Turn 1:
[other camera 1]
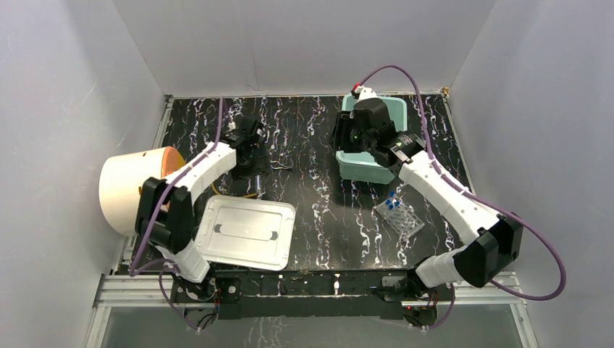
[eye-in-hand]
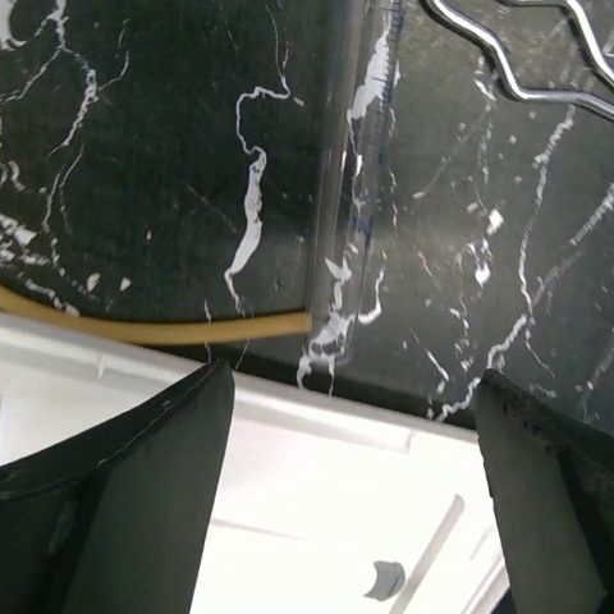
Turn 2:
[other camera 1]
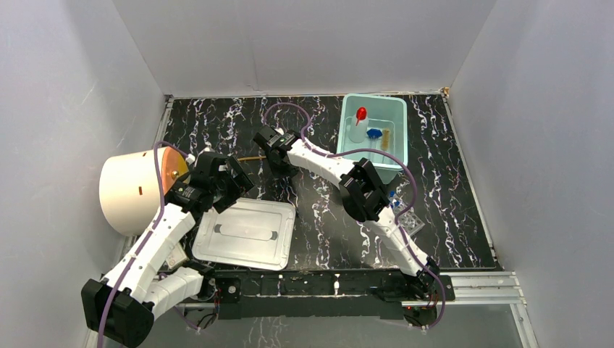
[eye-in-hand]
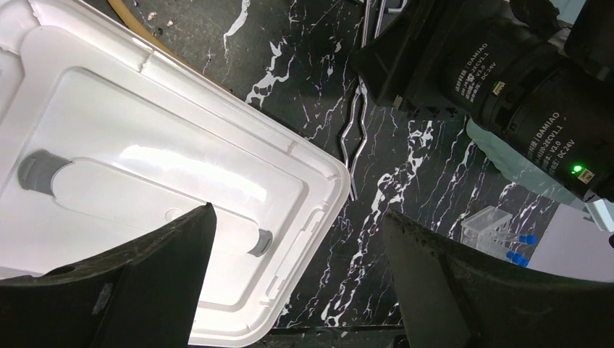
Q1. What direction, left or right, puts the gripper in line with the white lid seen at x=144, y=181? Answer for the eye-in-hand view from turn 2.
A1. left

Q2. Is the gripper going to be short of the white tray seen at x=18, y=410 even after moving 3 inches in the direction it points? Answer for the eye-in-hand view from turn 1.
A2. no

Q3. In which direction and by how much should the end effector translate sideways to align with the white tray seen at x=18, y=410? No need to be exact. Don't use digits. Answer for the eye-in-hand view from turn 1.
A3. five inches left

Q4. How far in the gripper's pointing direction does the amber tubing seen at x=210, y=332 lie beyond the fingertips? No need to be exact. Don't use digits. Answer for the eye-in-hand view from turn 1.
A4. two inches

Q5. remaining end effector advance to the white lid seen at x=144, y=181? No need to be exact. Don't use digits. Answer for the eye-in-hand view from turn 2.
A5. three inches

